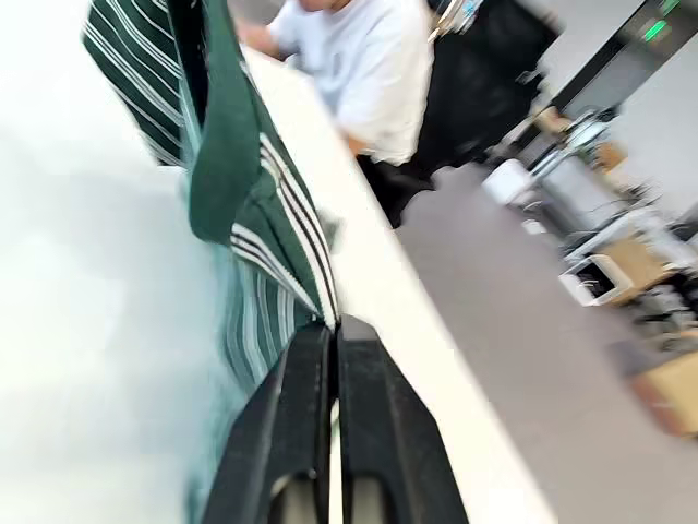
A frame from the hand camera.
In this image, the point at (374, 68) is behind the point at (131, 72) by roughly 0.64 meters.
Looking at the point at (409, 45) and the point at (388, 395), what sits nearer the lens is the point at (388, 395).
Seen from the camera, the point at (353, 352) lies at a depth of 0.07 meters.
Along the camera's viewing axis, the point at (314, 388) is 0.06 meters out.
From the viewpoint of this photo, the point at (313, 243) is 0.09 meters away.
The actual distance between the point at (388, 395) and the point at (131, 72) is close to 0.22 meters.
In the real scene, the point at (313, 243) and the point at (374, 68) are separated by 0.90 meters, point to point.
